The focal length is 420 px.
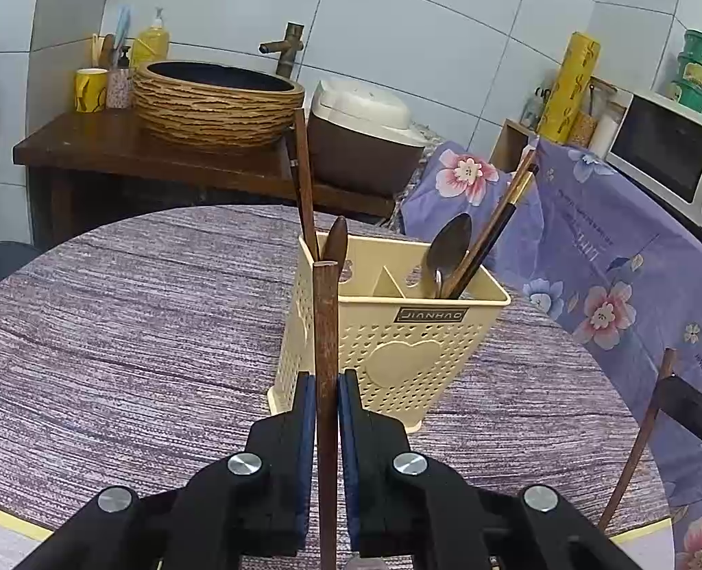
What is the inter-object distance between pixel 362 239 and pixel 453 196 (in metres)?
0.614

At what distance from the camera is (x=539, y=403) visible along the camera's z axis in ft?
1.444

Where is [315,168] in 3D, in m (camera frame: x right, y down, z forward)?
(-0.068, -0.230, 0.806)

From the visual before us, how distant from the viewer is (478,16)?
1060mm

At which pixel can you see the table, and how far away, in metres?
(85, 337), 0.330 metres

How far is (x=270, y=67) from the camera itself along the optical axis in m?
1.058

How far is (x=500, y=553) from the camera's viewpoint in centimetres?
6.7

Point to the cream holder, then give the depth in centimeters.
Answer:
(397, 337), 26.7 centimeters

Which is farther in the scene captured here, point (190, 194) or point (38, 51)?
point (190, 194)

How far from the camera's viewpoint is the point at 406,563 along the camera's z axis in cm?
25.6

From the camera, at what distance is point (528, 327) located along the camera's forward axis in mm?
566

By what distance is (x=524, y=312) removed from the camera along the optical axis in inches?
23.52

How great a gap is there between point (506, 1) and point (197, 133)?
1037 millimetres

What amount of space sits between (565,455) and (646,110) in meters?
0.963

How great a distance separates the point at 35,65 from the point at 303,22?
713mm

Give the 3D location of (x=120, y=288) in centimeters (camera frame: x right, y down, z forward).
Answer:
(-24.2, 0.5, 39.5)

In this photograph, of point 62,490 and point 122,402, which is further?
point 122,402

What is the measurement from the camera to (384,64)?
3.658ft

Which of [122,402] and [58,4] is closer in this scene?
[122,402]
